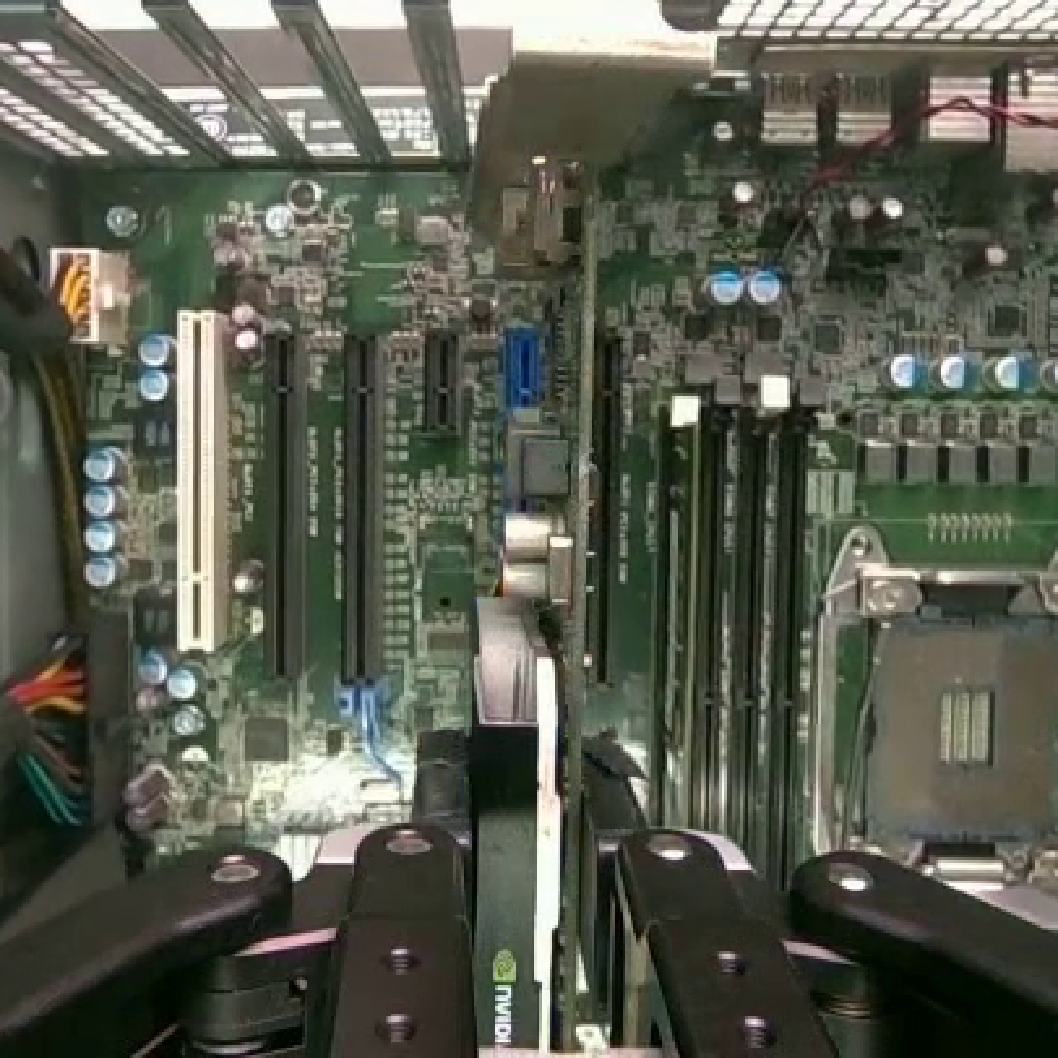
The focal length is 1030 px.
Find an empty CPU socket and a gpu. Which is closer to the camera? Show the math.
Empty CPU socket: at (970, 720), depth ≈ 26.4 cm
Gpu: at (527, 759), depth ≈ 12.8 cm
Depths: 12.8 < 26.4
Closer to the camera: gpu
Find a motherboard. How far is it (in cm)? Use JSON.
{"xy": [426, 592], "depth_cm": 26.8}
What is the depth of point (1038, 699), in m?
0.261
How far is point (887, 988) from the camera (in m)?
0.093
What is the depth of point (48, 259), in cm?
26.2
